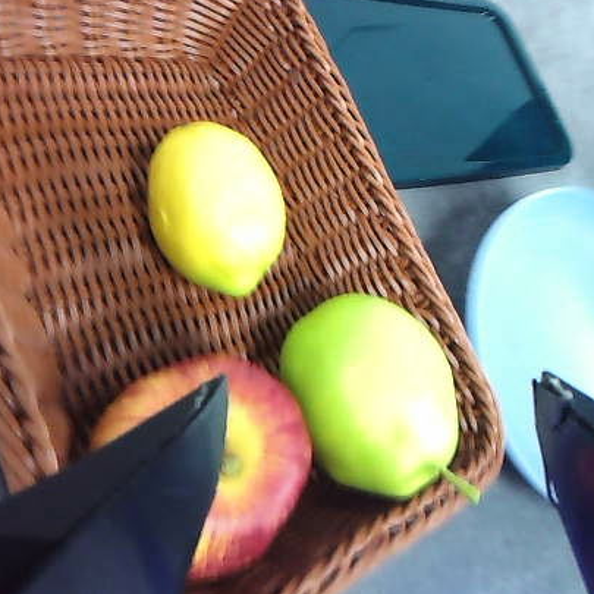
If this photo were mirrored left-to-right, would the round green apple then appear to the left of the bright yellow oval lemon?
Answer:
Yes.
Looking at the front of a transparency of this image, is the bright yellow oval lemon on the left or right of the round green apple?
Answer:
Left.
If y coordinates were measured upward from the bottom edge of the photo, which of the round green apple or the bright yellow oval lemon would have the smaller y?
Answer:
The round green apple.
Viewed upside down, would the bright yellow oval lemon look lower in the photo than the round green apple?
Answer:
Yes.
